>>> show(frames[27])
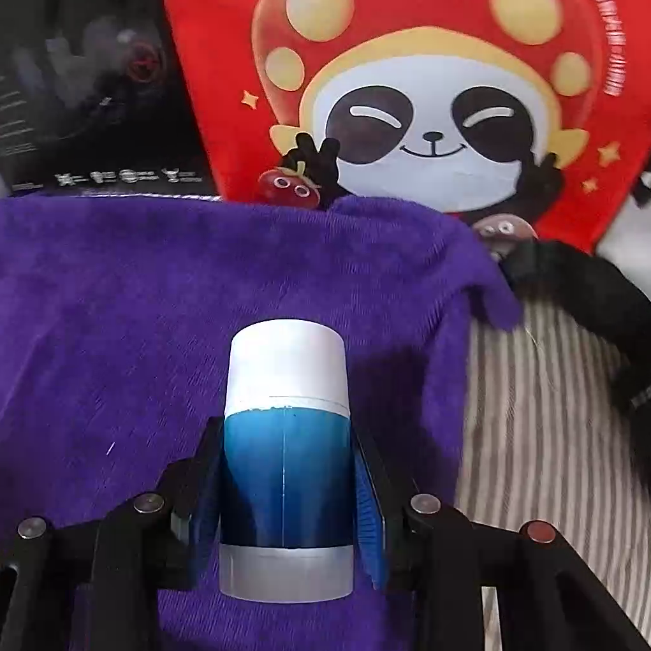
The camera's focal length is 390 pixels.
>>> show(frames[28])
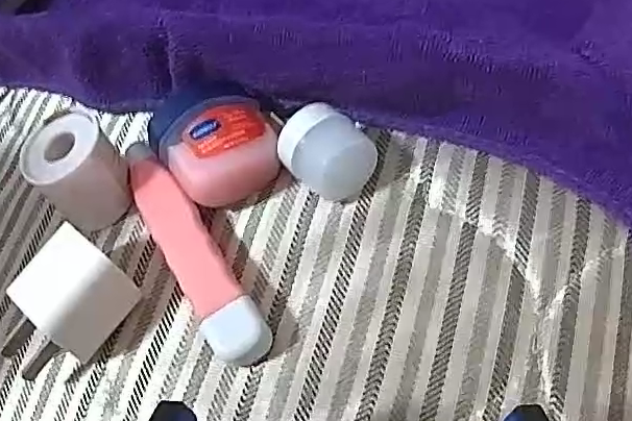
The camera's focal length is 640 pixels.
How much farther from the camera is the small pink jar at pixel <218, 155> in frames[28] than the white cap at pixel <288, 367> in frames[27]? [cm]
8.4 cm

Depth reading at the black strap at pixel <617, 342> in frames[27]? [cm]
~15.7 cm

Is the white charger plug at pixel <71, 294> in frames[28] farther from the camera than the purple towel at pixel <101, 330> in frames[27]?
no

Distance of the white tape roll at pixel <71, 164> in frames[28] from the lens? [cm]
~17.8 cm

